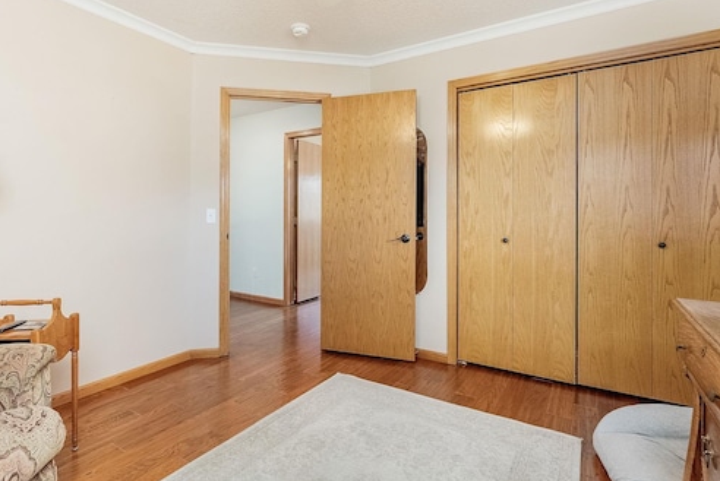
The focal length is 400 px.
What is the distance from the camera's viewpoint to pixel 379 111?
2.98 metres

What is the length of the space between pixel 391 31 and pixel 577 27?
1.17 meters

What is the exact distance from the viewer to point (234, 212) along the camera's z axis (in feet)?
16.7

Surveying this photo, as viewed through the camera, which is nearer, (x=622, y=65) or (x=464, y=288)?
(x=622, y=65)

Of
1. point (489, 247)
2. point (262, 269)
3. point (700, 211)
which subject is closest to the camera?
point (700, 211)

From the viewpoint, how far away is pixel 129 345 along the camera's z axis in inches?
102

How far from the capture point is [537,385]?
8.87 feet

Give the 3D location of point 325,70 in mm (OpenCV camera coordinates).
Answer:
(-290, -1404, 3151)

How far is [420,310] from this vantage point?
3147mm

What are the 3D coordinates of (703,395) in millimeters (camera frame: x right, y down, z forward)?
(922, 413, 1163)

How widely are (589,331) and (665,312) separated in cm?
40

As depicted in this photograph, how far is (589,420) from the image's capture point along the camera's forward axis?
7.37 ft

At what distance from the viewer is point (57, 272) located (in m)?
2.18

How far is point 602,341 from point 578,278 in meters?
0.39

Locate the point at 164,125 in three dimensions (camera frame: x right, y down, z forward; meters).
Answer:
(-1.41, -0.84, 2.72)

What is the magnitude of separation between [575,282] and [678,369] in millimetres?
649

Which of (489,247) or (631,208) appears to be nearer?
(631,208)

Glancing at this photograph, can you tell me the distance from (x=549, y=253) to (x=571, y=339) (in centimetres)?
56

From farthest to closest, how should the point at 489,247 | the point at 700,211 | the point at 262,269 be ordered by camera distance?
the point at 262,269 > the point at 489,247 > the point at 700,211

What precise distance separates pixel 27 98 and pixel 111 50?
0.62 meters

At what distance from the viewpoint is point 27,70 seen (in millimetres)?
1961

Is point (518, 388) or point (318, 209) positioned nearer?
point (518, 388)

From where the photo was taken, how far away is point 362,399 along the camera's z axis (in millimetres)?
2383
